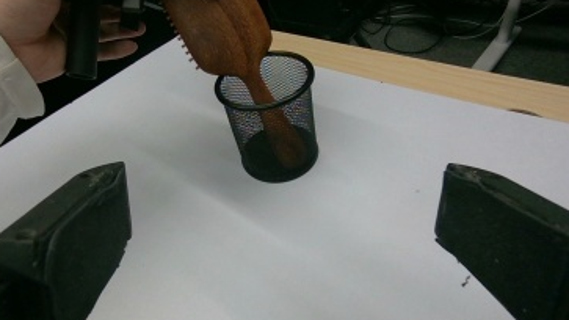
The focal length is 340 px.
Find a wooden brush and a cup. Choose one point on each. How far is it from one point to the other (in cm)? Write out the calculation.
Wooden brush: at (223, 29), depth ≈ 30.3 cm
Cup: at (286, 68), depth ≈ 32.9 cm
Gap across the image ≈ 6.5 cm
Depth gap = 32.9 - 30.3 = 2.6 cm
Distance = sqrt(gap across the image^2 + depth gap^2) = sqrt(6.5^2 + 2.6^2) = 7.0 cm
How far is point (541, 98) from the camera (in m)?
0.378
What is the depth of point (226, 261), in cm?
29.1
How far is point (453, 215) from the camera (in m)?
0.083
